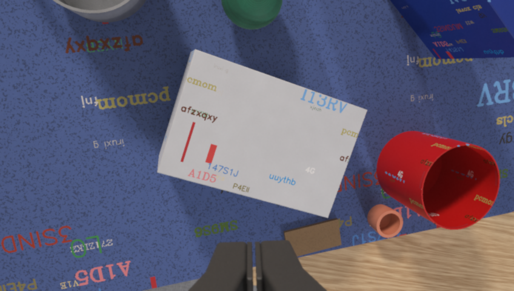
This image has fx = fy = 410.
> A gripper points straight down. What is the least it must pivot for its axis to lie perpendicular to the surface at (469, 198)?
about 90 degrees
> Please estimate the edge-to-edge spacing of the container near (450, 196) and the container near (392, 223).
about 1 cm
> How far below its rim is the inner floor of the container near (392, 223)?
about 2 cm
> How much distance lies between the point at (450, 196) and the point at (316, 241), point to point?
about 16 cm
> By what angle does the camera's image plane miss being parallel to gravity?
about 74 degrees
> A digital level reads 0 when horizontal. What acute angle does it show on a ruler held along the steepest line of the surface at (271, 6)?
about 36 degrees
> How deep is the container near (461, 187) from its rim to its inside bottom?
about 8 cm
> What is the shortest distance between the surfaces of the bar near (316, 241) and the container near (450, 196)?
about 6 cm
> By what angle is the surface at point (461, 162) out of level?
about 89 degrees
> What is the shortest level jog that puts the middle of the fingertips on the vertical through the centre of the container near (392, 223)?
about 24 cm
